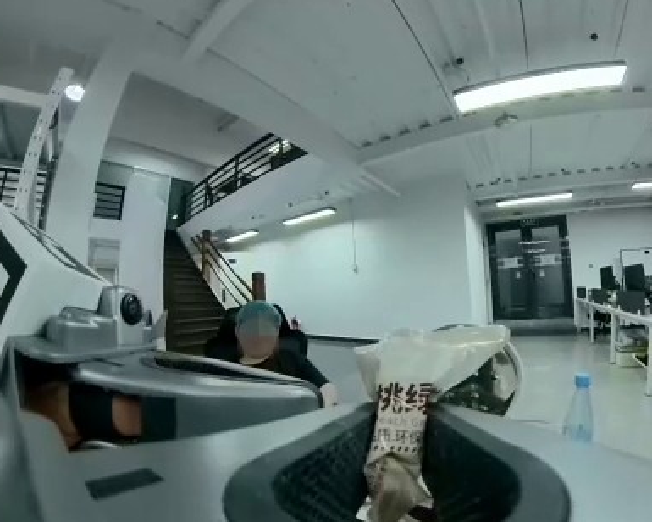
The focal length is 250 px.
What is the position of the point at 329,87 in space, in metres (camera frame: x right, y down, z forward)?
(-0.046, -1.511, 2.085)

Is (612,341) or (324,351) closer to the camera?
(612,341)

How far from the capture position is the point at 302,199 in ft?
14.814

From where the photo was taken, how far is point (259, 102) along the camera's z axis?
2.118 meters

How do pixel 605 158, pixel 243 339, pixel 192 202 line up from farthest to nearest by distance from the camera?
pixel 192 202, pixel 605 158, pixel 243 339

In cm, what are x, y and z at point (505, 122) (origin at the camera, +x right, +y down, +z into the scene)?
(135.2, -117.3, 160.1)

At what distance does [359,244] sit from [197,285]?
330.9 centimetres

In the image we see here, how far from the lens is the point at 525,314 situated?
13.161 ft

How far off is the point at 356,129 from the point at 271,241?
12.181ft

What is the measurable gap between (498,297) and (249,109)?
16.962 feet

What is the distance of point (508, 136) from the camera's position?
7.639 ft

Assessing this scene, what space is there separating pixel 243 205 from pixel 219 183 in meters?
1.485

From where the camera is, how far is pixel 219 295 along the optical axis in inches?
209.09

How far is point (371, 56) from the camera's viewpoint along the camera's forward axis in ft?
5.557

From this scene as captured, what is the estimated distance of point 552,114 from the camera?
5.060 feet

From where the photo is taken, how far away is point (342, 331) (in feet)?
15.056

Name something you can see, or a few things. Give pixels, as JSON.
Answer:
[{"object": "pale paper tea bag", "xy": [414, 402]}]

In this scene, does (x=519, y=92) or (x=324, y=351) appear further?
(x=324, y=351)
